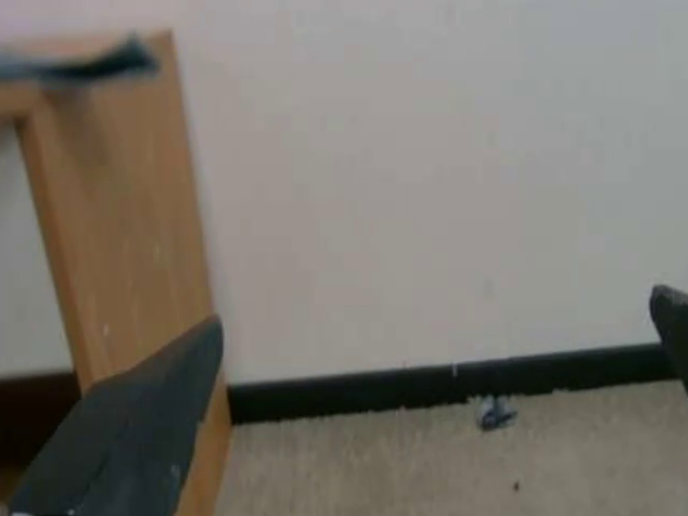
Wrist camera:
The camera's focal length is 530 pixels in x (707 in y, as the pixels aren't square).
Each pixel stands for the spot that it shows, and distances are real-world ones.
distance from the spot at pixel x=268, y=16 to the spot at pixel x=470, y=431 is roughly 53 centimetres
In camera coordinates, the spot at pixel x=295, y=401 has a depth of 85 centimetres.
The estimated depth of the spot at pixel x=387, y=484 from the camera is 72 centimetres.
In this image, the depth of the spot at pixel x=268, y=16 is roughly 70 centimetres.
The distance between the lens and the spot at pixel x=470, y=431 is 78 centimetres.
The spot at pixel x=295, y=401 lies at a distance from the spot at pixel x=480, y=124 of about 43 centimetres.
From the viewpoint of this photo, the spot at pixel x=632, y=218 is 79 centimetres away.
